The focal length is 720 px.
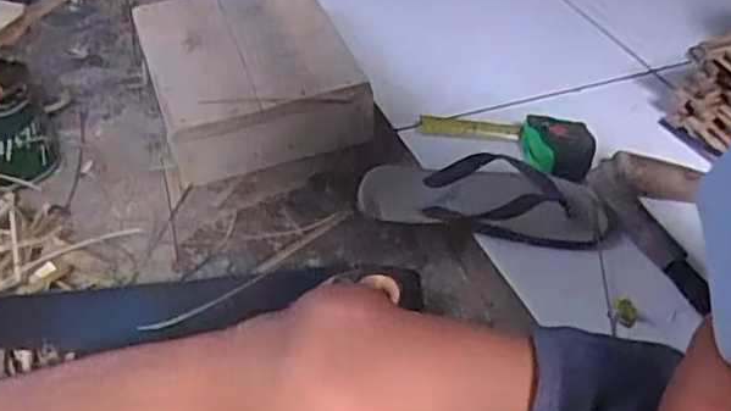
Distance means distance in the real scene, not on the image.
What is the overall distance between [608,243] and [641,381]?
28.3 cm

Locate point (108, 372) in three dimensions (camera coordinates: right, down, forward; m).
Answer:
(-0.179, 0.116, 0.521)

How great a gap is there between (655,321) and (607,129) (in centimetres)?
31.4

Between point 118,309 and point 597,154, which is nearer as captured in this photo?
point 118,309

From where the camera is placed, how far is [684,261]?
67.9 centimetres

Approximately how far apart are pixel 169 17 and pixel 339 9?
284mm

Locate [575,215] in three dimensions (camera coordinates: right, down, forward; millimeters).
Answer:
(216, 10, 728)

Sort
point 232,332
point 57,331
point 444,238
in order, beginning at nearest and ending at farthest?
point 232,332
point 57,331
point 444,238

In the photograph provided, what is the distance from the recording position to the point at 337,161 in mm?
862

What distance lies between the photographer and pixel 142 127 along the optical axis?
92.1 cm

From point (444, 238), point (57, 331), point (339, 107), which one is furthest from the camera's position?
point (339, 107)

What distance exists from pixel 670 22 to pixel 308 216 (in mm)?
950

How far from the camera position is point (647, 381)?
0.440 metres

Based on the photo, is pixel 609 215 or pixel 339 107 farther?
pixel 339 107

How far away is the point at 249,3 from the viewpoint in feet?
3.031

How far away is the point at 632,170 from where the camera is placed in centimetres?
75.3

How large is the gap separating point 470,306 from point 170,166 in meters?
0.363

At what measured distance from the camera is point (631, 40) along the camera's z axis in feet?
4.553

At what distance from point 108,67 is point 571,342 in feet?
2.474

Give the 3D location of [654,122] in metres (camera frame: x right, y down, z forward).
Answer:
(0.368, -0.106, 0.890)

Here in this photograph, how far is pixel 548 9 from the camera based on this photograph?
1257 millimetres

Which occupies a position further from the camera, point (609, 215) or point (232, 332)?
point (609, 215)

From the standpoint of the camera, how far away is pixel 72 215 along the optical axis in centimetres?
79.1
